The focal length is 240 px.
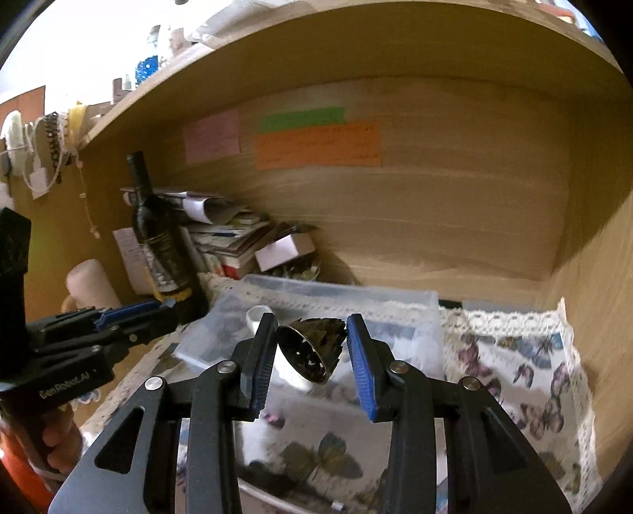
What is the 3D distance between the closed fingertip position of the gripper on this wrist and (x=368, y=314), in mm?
228

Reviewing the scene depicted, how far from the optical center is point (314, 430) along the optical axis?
0.661 ft

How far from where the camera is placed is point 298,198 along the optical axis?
391 mm

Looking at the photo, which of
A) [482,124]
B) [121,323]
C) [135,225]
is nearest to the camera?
[121,323]

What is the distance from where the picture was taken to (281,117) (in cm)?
32.8

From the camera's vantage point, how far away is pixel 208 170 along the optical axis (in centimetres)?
42.7

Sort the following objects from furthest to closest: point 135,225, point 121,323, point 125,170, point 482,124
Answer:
point 125,170, point 135,225, point 482,124, point 121,323

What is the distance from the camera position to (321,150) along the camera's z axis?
1.101 ft

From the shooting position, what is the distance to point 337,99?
285 millimetres

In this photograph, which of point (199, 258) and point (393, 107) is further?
point (199, 258)

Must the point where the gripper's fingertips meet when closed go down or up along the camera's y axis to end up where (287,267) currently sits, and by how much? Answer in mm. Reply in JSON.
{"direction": "up", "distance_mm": 29}

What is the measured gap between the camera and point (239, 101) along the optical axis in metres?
0.327

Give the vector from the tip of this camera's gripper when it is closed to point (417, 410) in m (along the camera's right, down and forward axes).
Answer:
(0.029, 0.006, -0.074)

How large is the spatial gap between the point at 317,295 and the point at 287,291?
4.3 centimetres

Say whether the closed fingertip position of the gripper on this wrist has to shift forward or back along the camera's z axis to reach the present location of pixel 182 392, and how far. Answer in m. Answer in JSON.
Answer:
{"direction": "back", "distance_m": 0.064}

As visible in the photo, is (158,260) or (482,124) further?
(158,260)

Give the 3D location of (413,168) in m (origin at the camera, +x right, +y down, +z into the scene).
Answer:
(0.142, -0.130, 0.298)

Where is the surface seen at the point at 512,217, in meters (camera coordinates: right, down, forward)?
(0.295, -0.066, 0.261)

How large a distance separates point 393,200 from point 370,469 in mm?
334

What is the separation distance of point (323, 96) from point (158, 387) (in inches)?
14.38

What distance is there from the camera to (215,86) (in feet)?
0.677

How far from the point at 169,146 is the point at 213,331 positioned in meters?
0.408

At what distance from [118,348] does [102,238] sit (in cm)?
38.0

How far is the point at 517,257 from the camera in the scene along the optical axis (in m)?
0.282

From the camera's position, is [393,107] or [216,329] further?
[216,329]

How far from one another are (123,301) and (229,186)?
31.3 cm

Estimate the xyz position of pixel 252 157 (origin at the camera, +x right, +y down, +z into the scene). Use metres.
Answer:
(-0.098, -0.179, 0.383)
